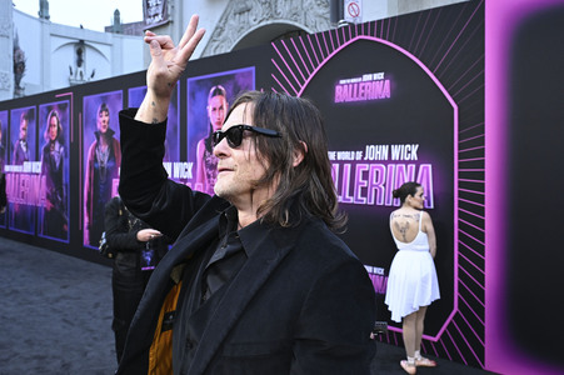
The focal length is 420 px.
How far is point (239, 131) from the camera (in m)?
0.796
